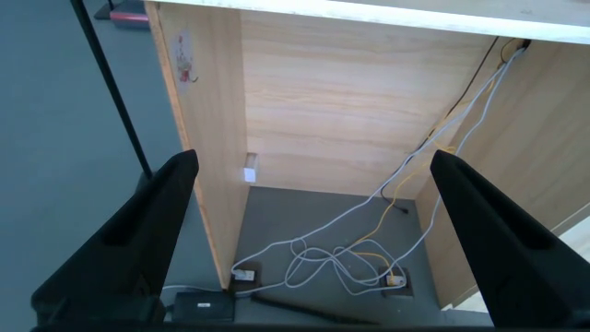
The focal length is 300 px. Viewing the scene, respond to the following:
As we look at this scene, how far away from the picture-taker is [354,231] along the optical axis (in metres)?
1.256

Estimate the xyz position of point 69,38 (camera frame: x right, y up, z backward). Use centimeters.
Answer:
(-139.3, 82.8, -187.1)

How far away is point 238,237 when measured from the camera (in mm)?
1168

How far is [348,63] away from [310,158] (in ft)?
1.370

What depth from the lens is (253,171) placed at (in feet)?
3.785

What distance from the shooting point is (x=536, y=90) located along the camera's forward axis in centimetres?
76.3

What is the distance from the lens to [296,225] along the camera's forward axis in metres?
1.254

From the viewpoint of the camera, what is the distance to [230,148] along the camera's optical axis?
0.869 metres

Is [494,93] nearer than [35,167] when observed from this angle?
Yes

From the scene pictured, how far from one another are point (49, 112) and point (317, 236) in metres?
1.439

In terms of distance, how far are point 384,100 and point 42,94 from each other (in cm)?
169.8

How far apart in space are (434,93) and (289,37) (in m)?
0.482

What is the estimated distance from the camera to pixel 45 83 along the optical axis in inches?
63.73

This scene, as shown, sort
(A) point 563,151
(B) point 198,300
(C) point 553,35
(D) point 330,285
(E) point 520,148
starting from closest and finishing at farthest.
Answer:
1. (C) point 553,35
2. (A) point 563,151
3. (E) point 520,148
4. (B) point 198,300
5. (D) point 330,285

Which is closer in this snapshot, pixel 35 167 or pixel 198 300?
pixel 198 300

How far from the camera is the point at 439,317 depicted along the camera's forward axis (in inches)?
42.55

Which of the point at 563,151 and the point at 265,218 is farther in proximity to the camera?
the point at 265,218

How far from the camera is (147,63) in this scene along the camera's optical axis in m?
1.705

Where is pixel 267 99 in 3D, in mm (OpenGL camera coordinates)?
(-97, 243, -1012)

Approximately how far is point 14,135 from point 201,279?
116.1cm

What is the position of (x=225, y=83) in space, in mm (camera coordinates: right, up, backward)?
(-168, 210, -718)

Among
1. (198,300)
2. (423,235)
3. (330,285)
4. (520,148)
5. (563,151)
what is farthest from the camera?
(423,235)

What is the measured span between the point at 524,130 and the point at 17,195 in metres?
1.775
